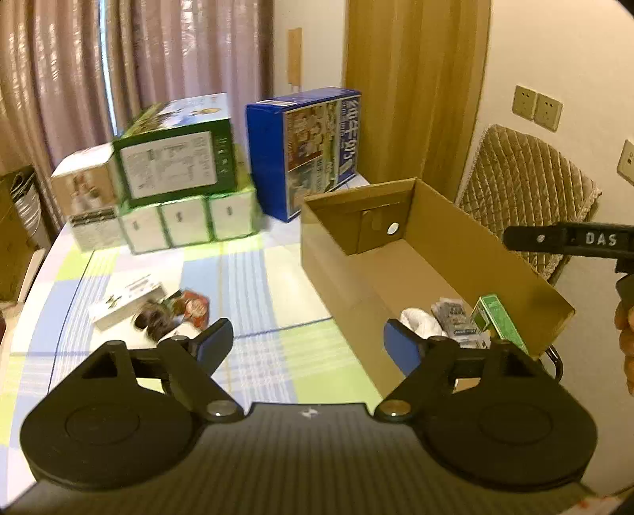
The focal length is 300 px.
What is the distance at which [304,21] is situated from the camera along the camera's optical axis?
2.489 feet

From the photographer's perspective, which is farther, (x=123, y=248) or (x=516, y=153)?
(x=516, y=153)

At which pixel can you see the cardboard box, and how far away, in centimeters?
(468, 253), 40.2 centimeters

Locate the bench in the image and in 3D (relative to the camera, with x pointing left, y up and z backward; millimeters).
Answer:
(253,277), at (89, -42, -470)

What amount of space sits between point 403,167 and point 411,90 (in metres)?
0.246

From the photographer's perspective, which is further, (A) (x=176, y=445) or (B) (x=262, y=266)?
(B) (x=262, y=266)

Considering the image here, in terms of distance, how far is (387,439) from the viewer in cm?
5.0

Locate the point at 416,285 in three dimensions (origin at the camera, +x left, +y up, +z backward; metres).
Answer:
(-0.174, -0.056, -0.459)

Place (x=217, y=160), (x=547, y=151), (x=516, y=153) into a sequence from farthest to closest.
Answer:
(x=516, y=153) → (x=547, y=151) → (x=217, y=160)

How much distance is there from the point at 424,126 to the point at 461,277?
55.6 centimetres

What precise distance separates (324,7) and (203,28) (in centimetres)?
76.1

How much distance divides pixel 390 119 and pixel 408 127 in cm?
7.0

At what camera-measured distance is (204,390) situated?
67 mm

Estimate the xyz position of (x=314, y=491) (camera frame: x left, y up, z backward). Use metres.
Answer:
(-0.001, -0.040, -0.038)

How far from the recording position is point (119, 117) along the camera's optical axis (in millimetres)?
1102

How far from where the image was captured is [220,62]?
117.4 centimetres

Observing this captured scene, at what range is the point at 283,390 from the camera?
1.064 ft

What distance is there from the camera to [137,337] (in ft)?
1.196

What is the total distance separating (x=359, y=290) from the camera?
0.299m
